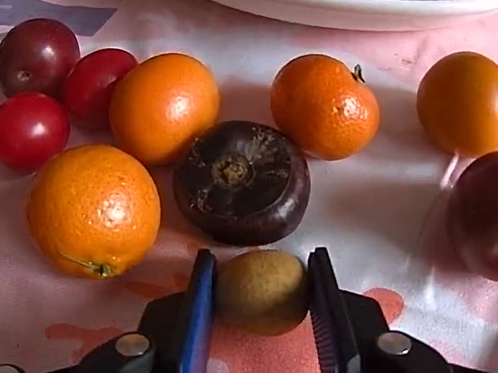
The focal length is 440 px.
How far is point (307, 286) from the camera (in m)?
0.11
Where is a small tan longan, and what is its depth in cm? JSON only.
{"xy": [263, 290], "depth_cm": 10.6}
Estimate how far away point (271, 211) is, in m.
0.12
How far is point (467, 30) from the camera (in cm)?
19.2
